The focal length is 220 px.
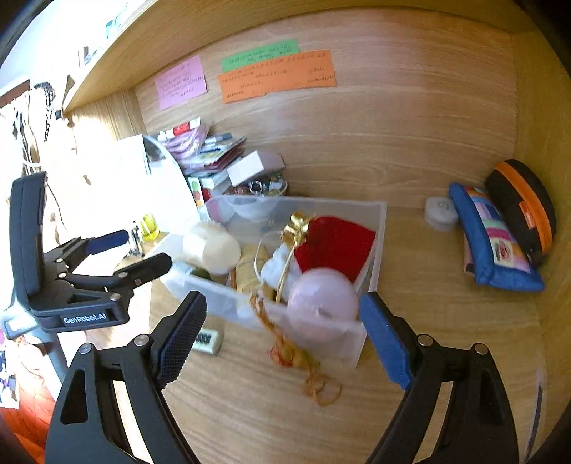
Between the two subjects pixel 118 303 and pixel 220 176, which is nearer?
pixel 118 303

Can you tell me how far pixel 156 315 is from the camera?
0.837ft

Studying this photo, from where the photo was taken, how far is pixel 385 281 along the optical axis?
240mm

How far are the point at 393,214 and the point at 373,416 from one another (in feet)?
1.010

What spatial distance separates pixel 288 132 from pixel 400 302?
12.27 inches

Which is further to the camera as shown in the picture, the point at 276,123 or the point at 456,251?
the point at 276,123

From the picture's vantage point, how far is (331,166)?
35.8 cm

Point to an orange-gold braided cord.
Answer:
(285, 343)

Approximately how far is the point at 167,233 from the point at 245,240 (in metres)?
0.207

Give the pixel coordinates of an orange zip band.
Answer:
(529, 197)

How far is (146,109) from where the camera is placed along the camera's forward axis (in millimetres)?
399

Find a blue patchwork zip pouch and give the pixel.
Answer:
(495,243)

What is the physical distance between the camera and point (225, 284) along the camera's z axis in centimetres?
27.0

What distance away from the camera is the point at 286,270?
21.9cm

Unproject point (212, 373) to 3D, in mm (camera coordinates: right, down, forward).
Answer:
(-70, 137, 184)

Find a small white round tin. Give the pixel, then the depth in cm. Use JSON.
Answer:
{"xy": [440, 212], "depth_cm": 27.7}

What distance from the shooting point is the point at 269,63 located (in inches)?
10.84

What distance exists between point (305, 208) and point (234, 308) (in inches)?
6.01

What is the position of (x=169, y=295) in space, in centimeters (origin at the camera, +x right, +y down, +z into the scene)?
(-16.4, 8.3, 28.3)

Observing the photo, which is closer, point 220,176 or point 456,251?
point 456,251

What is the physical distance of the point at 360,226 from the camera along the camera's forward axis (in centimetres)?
21.1
